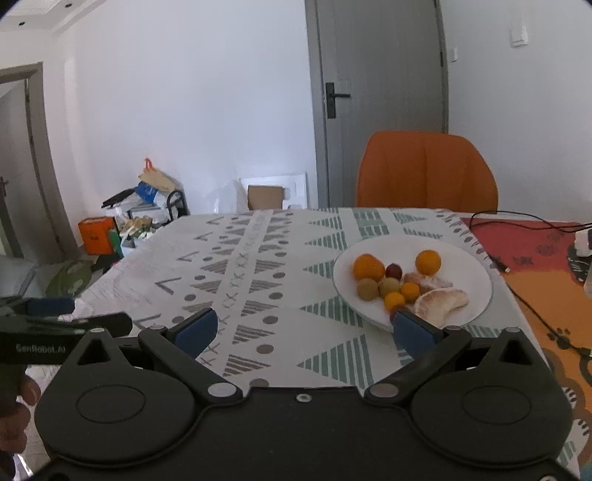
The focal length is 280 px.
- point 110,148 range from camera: 70.4 in
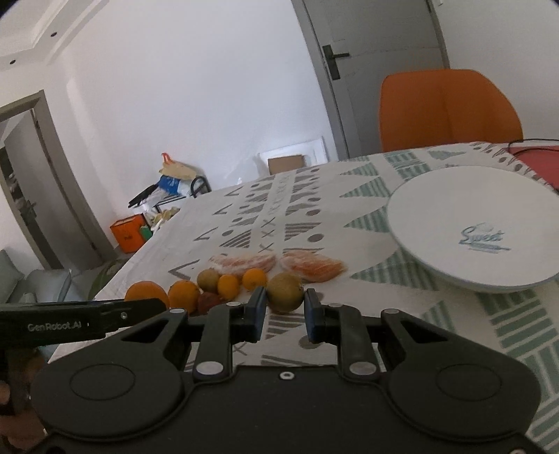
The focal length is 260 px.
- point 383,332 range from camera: 3.2 in
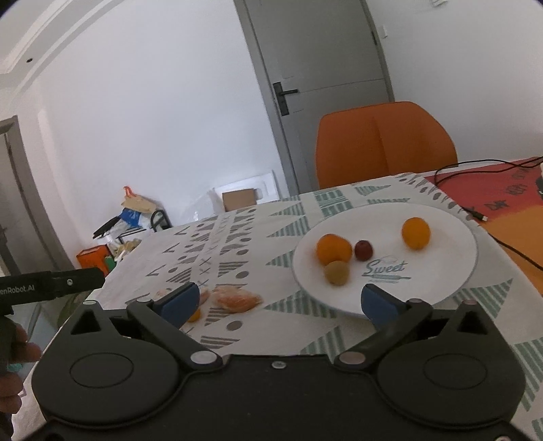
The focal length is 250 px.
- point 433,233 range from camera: 10.5 in
